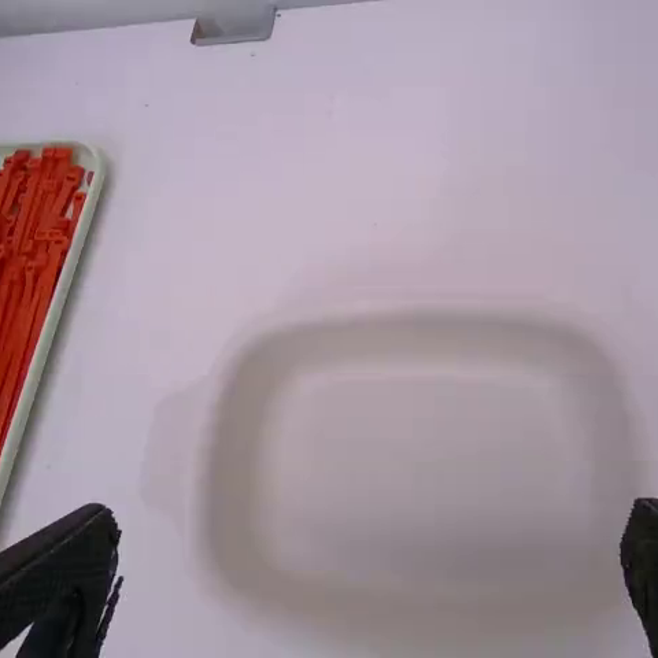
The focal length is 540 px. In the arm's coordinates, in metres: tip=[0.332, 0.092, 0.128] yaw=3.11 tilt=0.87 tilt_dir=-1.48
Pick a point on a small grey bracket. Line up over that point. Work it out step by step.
Small grey bracket: pixel (251, 23)
Spot straight below the gripper: (431, 555)
Gap right in the picture ≈ -0.117 m
Gap up in the picture ≈ 0.375 m
Picture right, in the arm's axes = (cos(yaw), sin(yaw)) = (cos(3.11), sin(3.11)) = (-1.000, 0.032)
Picture up, in the arm's axes = (-sin(yaw), cos(yaw)) = (-0.032, -1.000)
Move = gap right × picture right + gap up × picture up = -0.117 × (-1.000, 0.032) + 0.375 × (-0.032, -1.000) = (0.105, -0.379) m
New position = tip + move = (0.332, 0.092) + (0.105, -0.379) = (0.437, -0.287) m
Length of the move = √(0.105² + (-0.379)²) = 0.393 m
Lined up before the move (within 0.02 m)? 0.393 ≥ 0.02, so no
